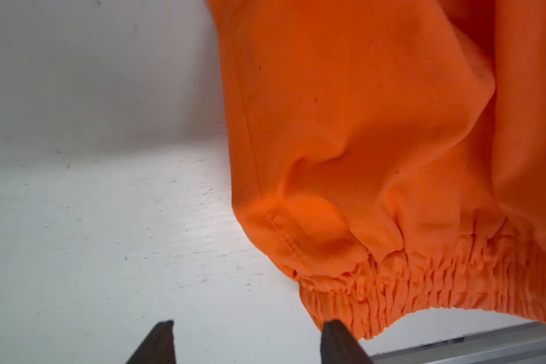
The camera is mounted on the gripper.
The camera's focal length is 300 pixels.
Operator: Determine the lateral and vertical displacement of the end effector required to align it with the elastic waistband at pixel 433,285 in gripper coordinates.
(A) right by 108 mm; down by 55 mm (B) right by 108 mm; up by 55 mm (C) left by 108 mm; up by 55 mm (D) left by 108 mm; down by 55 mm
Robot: (A)
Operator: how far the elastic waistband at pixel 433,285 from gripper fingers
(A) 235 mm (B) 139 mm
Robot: (B)
